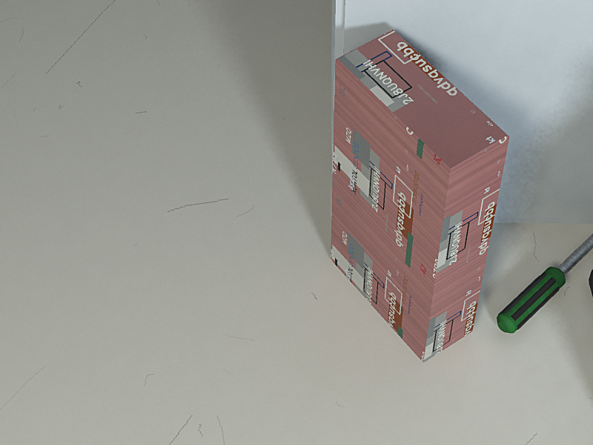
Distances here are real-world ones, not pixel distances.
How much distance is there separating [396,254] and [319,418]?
0.104m

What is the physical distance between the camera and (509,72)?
2.254 ft

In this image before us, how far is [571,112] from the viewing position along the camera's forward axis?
71.2 centimetres

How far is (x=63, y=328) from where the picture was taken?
0.748m

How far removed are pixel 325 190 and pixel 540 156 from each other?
142mm

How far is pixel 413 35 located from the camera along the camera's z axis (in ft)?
2.187

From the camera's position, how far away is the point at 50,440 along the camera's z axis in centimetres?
70.4

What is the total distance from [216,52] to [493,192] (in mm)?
312

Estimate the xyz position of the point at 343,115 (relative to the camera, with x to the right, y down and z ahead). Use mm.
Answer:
(25, -56, 662)

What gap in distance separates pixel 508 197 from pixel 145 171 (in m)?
0.233

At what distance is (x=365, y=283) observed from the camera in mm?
748

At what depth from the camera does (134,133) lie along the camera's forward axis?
841mm

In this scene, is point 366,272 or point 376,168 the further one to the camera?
point 366,272

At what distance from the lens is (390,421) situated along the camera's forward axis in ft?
2.327

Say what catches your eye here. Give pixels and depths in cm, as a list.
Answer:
- box (412, 191): 63.7 cm

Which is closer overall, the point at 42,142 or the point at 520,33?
the point at 520,33

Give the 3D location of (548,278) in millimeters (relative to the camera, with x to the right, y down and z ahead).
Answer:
(150, 33, 750)

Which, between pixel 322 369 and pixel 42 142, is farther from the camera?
pixel 42 142
